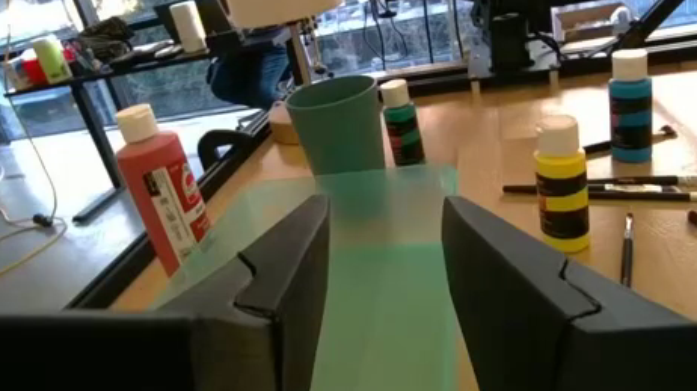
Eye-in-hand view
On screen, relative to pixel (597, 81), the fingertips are lower.
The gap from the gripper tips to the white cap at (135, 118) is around 30.6 cm.
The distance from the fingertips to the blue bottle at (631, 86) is 40.3 cm.
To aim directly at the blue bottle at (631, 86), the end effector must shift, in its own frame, down.
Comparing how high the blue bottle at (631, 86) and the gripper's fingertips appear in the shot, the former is higher.
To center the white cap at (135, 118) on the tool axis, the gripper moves 16.5 cm to the left and 6.0 cm down.
